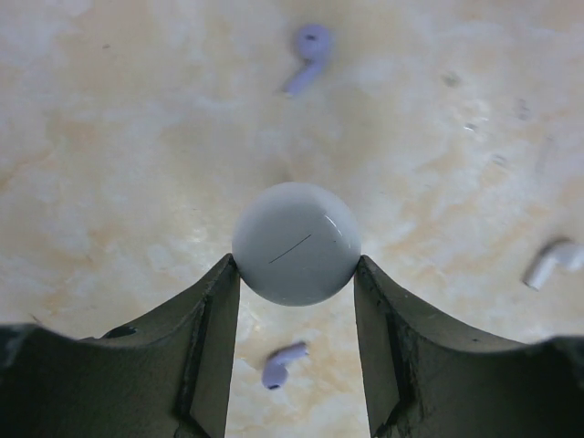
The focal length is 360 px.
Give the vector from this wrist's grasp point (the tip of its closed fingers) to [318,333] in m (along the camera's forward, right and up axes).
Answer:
(0.059, 0.012, -0.047)

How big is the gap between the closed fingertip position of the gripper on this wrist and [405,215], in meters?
0.07

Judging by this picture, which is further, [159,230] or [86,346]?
[159,230]

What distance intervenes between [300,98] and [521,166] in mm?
115

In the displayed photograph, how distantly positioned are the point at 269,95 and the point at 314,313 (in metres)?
0.12

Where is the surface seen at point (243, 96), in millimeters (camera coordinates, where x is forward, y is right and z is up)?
(172, -26, 60)

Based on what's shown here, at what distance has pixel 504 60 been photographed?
163 mm

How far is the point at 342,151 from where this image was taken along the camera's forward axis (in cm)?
17.8

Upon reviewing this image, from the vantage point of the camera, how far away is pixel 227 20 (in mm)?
162

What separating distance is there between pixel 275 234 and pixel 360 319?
4.3cm

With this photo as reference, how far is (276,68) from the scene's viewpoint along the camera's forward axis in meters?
0.17

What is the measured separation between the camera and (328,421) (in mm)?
227

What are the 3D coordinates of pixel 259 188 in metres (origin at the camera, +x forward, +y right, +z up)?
(0.185, -0.019, 0.016)

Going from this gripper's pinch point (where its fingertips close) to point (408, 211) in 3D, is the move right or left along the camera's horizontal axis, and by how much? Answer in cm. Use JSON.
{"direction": "right", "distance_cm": 5.7}

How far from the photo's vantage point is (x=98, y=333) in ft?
0.70

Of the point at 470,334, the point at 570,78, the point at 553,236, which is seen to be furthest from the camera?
the point at 553,236

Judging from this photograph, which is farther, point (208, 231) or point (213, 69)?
point (208, 231)

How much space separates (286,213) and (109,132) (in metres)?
0.12

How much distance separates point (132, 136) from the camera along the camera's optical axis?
0.18m

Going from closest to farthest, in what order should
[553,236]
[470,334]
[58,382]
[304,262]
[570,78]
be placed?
[58,382]
[470,334]
[304,262]
[570,78]
[553,236]

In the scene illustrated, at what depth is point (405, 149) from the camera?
0.579ft

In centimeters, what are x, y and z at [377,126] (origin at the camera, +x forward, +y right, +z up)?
(17.4, 3.9, 4.5)

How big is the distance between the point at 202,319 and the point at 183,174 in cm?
11.4

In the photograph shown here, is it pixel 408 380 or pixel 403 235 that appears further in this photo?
pixel 403 235

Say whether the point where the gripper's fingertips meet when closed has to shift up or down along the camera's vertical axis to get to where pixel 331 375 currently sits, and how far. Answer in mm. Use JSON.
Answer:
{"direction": "down", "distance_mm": 76}

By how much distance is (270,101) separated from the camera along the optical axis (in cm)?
17.2
